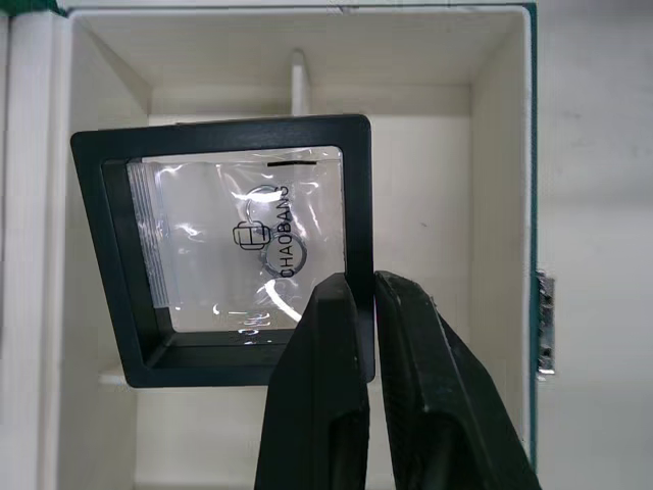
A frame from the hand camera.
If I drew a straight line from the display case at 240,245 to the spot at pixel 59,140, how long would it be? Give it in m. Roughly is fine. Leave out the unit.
0.10
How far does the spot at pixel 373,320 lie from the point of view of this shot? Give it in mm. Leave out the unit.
103
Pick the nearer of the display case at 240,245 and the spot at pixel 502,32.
display case at 240,245
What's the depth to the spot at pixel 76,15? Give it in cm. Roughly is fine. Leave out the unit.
14
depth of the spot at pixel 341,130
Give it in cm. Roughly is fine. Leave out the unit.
9
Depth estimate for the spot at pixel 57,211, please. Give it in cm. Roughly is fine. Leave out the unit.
15
